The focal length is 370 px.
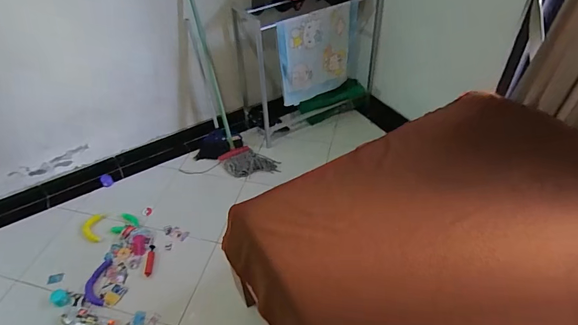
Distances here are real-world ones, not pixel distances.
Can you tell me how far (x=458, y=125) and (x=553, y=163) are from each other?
322 mm

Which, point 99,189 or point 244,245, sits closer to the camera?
point 244,245

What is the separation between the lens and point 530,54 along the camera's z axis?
4.694 ft

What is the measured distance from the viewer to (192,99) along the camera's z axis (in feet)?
6.718

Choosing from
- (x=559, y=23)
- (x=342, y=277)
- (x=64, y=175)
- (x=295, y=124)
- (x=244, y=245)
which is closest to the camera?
(x=342, y=277)

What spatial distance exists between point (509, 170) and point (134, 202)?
1.662 meters

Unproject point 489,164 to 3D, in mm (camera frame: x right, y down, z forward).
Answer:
(689, 5, 1309)

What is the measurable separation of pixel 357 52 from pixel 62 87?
1637mm

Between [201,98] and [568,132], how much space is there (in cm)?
166.0

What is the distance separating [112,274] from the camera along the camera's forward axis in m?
1.581

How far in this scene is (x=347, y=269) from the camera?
3.190 ft

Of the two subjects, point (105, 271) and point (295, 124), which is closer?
point (105, 271)

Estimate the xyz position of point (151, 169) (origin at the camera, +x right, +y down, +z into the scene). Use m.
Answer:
(-0.801, 0.040, 2.081)

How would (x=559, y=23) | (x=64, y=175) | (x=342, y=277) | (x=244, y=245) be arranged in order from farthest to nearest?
(x=64, y=175) → (x=559, y=23) → (x=244, y=245) → (x=342, y=277)

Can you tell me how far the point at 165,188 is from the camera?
1922mm

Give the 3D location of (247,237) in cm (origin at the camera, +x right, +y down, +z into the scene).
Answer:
(-12.8, 22.5, 109.9)

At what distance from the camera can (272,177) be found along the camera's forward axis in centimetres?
196.4

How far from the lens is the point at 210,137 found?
6.965 feet

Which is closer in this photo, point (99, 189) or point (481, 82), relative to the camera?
point (481, 82)

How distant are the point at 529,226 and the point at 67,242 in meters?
1.881

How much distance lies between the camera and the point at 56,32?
1622 mm

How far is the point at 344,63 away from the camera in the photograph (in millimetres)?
2008

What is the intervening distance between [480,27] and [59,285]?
6.931 feet
